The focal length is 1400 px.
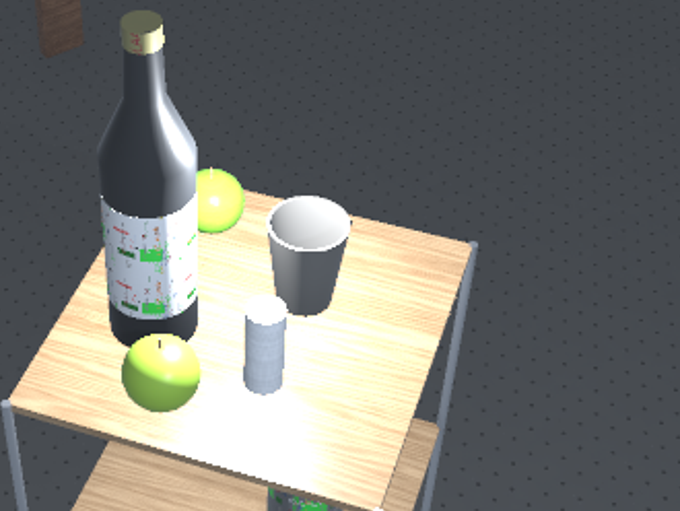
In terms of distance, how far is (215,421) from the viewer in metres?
1.113

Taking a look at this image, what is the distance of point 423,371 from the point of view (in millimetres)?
1168

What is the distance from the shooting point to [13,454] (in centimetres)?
114.9

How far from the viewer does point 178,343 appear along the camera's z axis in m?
1.098

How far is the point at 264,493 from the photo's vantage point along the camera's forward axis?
1.376 metres
